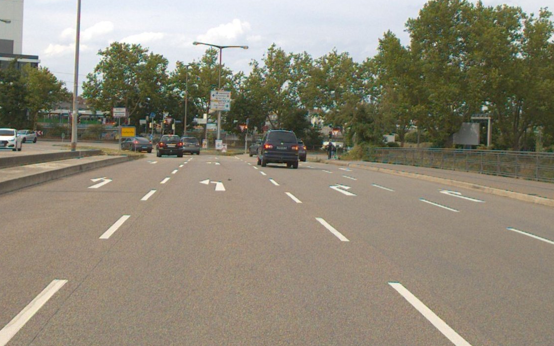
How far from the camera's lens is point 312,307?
6.96 metres

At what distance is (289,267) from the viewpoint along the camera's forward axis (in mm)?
8926

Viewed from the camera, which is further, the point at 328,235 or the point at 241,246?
the point at 328,235

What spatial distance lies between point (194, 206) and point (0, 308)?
891 centimetres

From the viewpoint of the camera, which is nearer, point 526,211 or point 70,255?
point 70,255

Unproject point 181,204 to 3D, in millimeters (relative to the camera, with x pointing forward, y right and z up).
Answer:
(15968, -1914, -594)

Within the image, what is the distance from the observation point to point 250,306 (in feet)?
22.7

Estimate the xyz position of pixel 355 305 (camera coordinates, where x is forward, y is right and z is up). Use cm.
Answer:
(705, 67, -109)

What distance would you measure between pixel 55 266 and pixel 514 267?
532 cm

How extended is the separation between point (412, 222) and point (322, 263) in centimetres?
510

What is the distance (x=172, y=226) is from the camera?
1220 cm

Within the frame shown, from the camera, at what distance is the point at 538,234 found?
13.2 m

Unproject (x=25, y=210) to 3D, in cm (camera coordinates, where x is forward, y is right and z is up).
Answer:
(1404, -445, -63)

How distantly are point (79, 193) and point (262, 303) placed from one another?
1152 centimetres

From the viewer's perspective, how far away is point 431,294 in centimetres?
777

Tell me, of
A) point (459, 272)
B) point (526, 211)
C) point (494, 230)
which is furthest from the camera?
point (526, 211)

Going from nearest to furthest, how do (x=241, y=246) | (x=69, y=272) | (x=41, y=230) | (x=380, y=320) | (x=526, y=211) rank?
(x=380, y=320) → (x=69, y=272) → (x=241, y=246) → (x=41, y=230) → (x=526, y=211)

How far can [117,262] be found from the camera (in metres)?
8.91

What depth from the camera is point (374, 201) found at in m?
18.1

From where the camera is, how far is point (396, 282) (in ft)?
26.9

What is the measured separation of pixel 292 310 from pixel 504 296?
229 cm

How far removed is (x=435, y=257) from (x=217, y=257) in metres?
2.80
